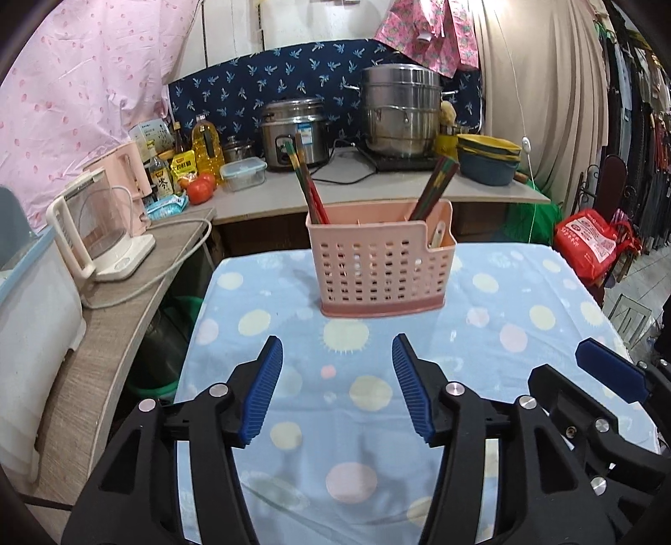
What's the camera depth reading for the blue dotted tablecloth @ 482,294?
about 37.6 centimeters
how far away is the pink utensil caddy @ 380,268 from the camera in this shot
about 31.8 centimeters
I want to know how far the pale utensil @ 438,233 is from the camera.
about 34.9 centimeters
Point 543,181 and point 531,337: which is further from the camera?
point 543,181
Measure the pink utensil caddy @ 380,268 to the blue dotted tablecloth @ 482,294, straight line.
about 20.0 centimeters
